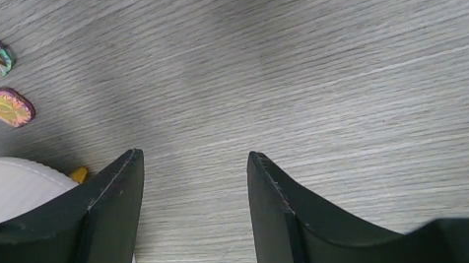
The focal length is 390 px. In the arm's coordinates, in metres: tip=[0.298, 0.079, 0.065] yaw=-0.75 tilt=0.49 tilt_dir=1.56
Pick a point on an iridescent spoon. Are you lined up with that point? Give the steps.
Iridescent spoon: pixel (3, 105)
Spot straight below the gripper: (230, 99)
Gap right in the image ≈ -0.144 m
Gap up in the image ≈ -0.027 m
Image right, in the arm's axes = (cos(yaw), sin(yaw)) = (cos(-0.75), sin(-0.75)) = (0.732, -0.682)
Image up, in the arm's axes = (-sin(yaw), cos(yaw)) = (0.682, 0.732)
Move = gap right · image right + gap up · image up = -0.144 · (0.732, -0.682) + (-0.027) · (0.682, 0.732) = (-0.124, 0.078) m
Goal = tip + move = (0.298, 0.079) + (-0.124, 0.078) = (0.174, 0.157) m
Length of the move = √((-0.124)² + 0.078²) = 0.146 m
Lined up (within 0.02 m)? 0.146 ≥ 0.02, so no
